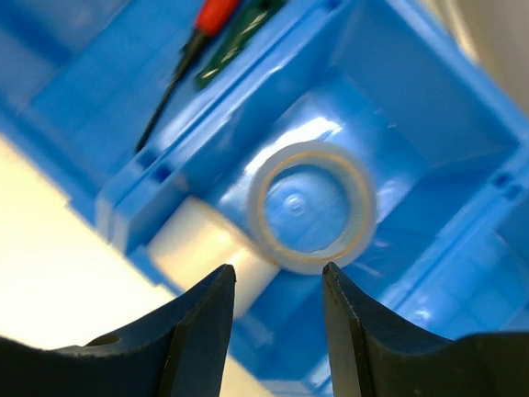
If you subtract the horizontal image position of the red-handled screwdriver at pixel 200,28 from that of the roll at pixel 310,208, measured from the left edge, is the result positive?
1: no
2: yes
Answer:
2
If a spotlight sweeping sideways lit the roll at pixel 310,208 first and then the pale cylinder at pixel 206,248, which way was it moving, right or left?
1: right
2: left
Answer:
2
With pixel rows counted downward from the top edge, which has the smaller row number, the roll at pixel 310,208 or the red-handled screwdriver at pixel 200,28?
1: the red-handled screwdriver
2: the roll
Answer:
1
